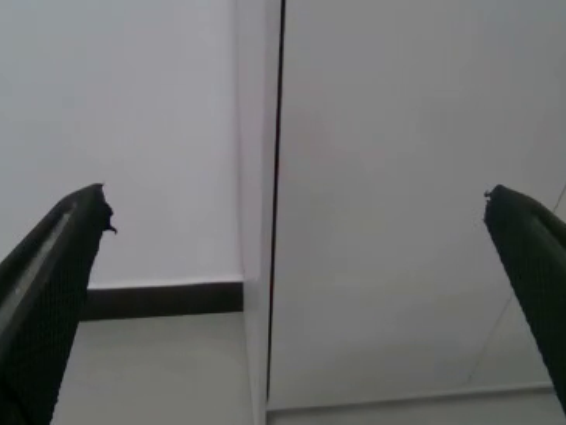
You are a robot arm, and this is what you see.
Q1. Estimate the camera's range to the point at (x=182, y=78). No need to be exact. Answer in a sentence.
A1. The point at (x=182, y=78) is at a depth of 0.56 meters.

Q2. Looking at this photo, is the point at (x=307, y=374) or the point at (x=453, y=213) farther from where the picture was taken? Answer in a sentence.
A2. In terms of distance to the camera, between the point at (x=307, y=374) and the point at (x=453, y=213) the larger belongs to the point at (x=307, y=374).

Q3. How far is the point at (x=535, y=163) from me, looking through this camera? No need to be exact. Answer in a sentence.
A3. From where the picture was taken, the point at (x=535, y=163) is about 0.39 meters away.

